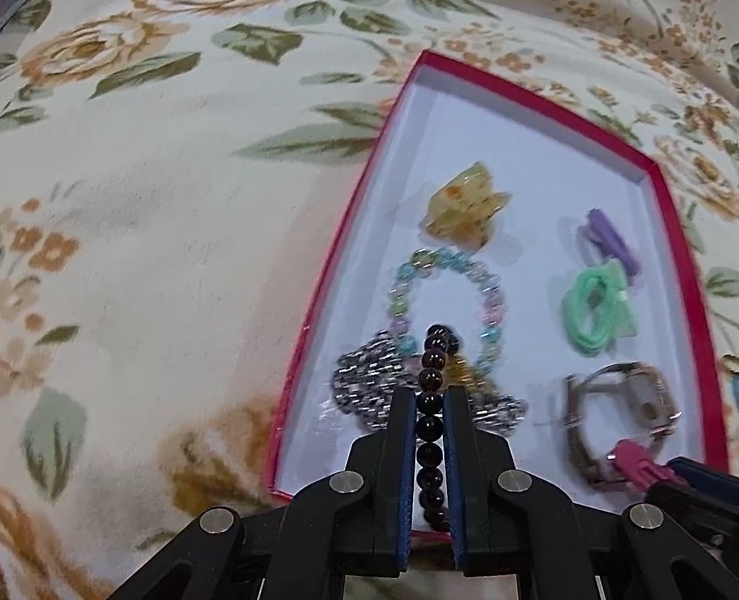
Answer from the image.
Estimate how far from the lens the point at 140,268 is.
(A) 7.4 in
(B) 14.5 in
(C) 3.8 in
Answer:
A
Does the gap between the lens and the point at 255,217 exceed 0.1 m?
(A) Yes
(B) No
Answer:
A
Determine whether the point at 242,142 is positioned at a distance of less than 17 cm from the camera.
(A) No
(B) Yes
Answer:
A
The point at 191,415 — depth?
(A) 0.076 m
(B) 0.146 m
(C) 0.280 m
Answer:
B
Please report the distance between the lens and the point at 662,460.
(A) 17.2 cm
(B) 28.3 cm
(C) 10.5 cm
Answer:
A
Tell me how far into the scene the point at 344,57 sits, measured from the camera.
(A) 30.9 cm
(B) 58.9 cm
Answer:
A
